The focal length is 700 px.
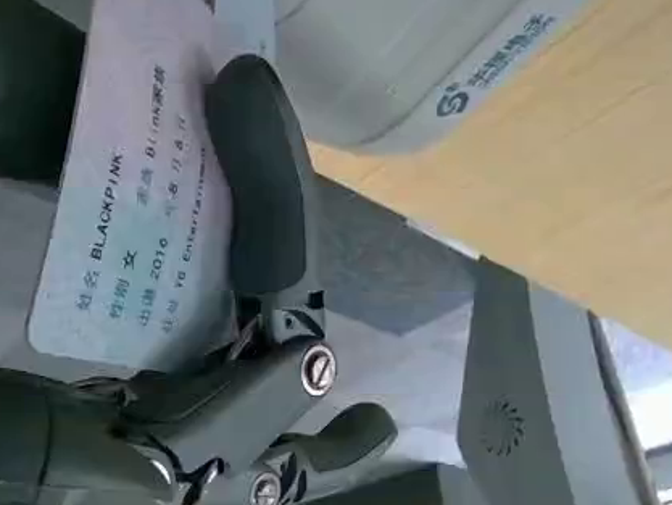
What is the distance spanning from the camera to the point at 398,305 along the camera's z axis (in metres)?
1.953

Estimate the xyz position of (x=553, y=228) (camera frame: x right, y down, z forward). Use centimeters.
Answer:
(8.6, -1.0, 28.8)

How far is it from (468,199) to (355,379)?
2176mm

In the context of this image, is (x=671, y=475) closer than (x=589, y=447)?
No

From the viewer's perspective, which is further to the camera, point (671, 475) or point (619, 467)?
point (671, 475)

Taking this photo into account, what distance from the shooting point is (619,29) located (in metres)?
0.205

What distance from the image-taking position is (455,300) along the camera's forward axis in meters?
1.949

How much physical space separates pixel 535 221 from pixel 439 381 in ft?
7.275

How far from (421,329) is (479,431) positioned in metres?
0.802

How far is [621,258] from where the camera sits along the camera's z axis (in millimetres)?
315

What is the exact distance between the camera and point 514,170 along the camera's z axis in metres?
0.255

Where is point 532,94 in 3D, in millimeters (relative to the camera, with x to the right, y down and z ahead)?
(60, -49, 222)

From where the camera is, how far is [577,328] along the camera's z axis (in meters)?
1.398

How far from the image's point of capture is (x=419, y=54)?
17.3 centimetres

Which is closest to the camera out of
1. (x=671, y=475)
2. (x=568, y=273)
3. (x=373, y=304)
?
(x=568, y=273)

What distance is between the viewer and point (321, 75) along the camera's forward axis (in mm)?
175

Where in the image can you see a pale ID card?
[128,215]

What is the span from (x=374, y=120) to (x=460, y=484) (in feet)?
11.000
